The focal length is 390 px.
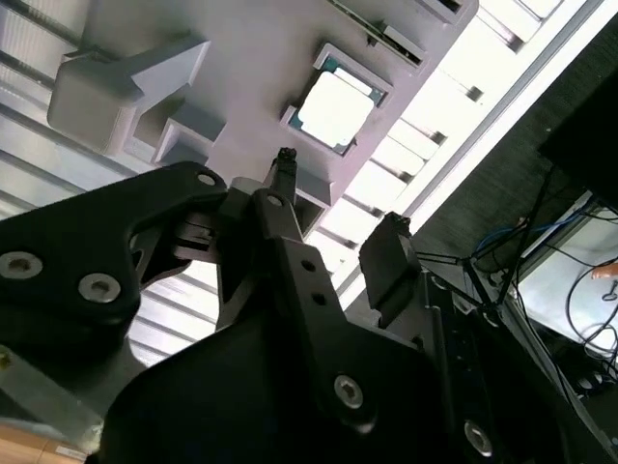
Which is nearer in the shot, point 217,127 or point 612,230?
point 217,127

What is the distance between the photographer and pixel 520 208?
4.222 ft

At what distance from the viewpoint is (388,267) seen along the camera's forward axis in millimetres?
135

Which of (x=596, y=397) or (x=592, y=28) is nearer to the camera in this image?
(x=592, y=28)

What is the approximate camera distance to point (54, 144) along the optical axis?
307 millimetres

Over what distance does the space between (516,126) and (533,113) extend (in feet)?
0.181

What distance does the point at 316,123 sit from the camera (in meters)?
0.274

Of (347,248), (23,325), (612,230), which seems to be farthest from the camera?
(612,230)

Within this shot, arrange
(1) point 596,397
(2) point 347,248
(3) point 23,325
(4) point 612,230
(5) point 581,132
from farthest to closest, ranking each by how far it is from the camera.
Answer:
(1) point 596,397
(4) point 612,230
(5) point 581,132
(2) point 347,248
(3) point 23,325

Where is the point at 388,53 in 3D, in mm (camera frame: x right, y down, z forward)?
(52, -113, 244)

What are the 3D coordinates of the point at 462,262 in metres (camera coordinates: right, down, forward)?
(0.515, 0.107, 1.274)

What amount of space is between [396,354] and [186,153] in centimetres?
25.3

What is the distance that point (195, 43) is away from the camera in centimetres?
24.4

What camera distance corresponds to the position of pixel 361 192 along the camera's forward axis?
1.071 feet

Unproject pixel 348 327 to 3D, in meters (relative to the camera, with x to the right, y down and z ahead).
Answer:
(0.008, 0.020, 0.078)

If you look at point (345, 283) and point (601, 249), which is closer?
point (345, 283)

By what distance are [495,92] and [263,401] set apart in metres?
0.292

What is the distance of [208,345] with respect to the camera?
6.9cm

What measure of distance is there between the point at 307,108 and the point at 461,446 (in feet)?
0.785

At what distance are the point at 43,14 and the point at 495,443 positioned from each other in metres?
0.341

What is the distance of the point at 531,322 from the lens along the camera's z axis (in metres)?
1.412

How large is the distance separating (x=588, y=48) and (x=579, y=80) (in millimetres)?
81

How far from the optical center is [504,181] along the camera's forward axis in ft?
4.049
